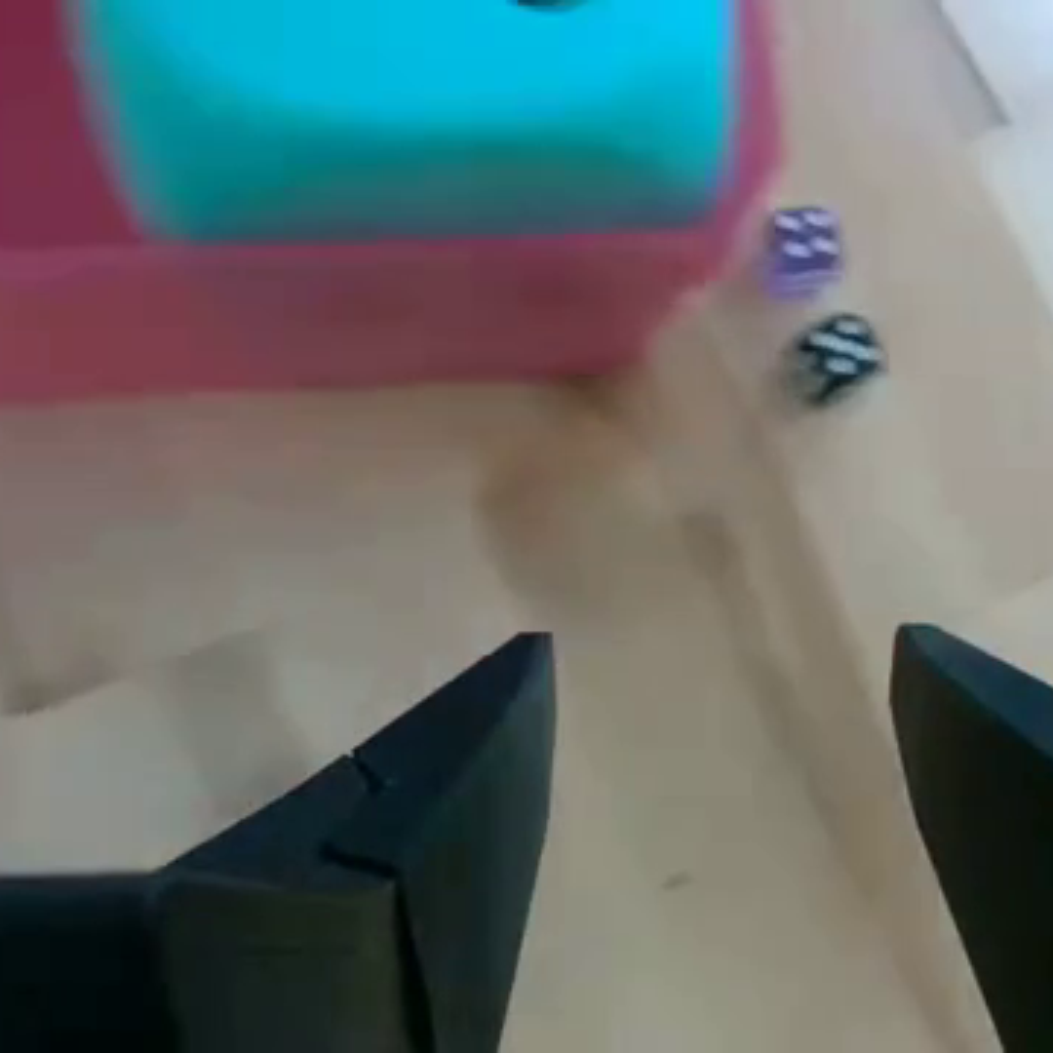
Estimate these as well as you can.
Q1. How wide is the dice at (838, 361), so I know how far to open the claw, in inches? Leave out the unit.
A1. 0.7

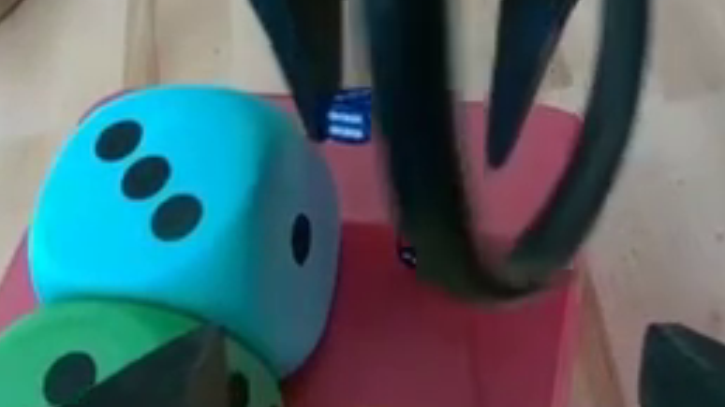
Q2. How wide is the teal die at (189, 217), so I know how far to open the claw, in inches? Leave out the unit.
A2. 4.0

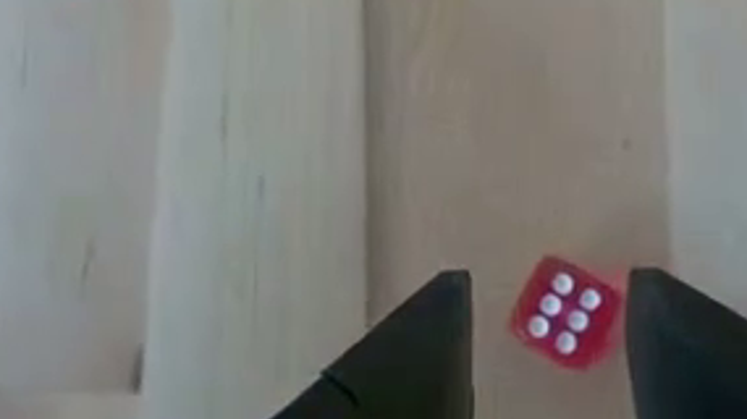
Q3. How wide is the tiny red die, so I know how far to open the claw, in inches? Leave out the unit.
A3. 0.6

